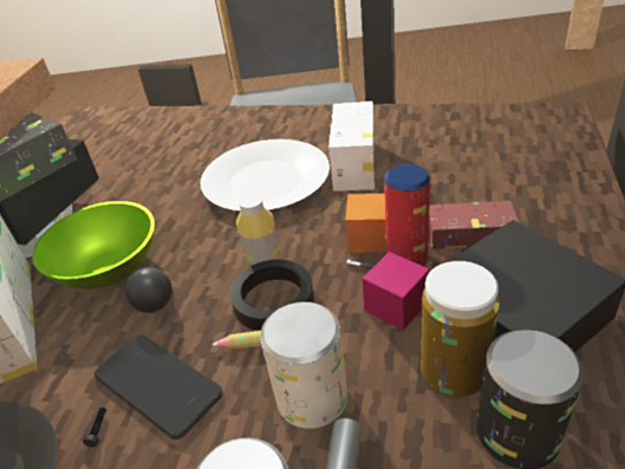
Operator: What's the camera's distance to the spot at x=579, y=339 in centimeters?
Robot: 56.9
Operator: What's the camera's distance to the box seen at x=352, y=147 in centimeters?
Robot: 80.8
Operator: What's the camera's distance to the can seen at x=305, y=364 in centimeters?
Robot: 47.7
Operator: What's the camera's distance to the bolt seen at x=96, y=427 in centimeters?
Robot: 56.0
Operator: What's the camera's distance to the spot at x=27, y=191 in centimeters?
Robot: 77.6
Operator: What's the camera's distance to the spot at x=600, y=290 in centimeters?
Robot: 56.7
Operator: From the can seen at x=305, y=364, how far is the jar seen at x=457, y=327 in centimeters?
Robot: 13.8
